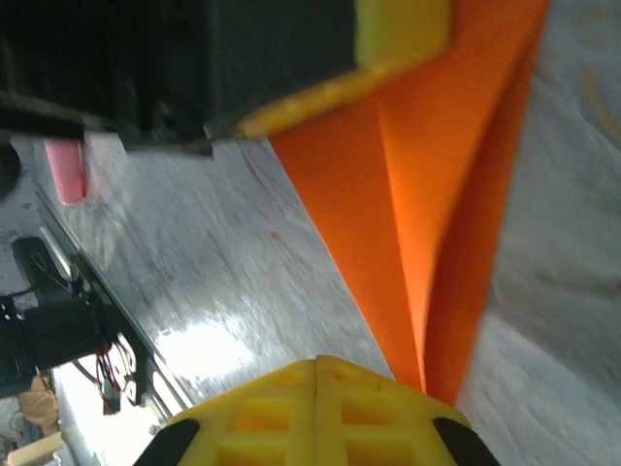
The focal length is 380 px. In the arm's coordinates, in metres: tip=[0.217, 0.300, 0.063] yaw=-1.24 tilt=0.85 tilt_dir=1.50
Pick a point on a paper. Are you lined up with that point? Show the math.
Paper: pixel (427, 213)
Where the gripper would land, going straight down: (415, 326)
Offset right in the picture ≈ 0.004 m
Offset up in the picture ≈ 0.038 m
Picture right, in the arm's axes = (cos(yaw), sin(yaw)) = (cos(-1.24), sin(-1.24)) = (0.325, -0.946)
Picture up, in the arm's axes = (-sin(yaw), cos(yaw)) = (0.946, 0.325)
Move = offset right × picture right + offset up × picture up = 0.004 × (0.325, -0.946) + 0.038 × (0.946, 0.325) = (0.037, 0.009) m
Target = tip + move = (0.217, 0.300) + (0.037, 0.009) = (0.254, 0.309) m
Distance to move = √(0.037² + 0.009²) = 0.038 m
Lined up (within 0.02 m)? 0.038 ≥ 0.02, so no
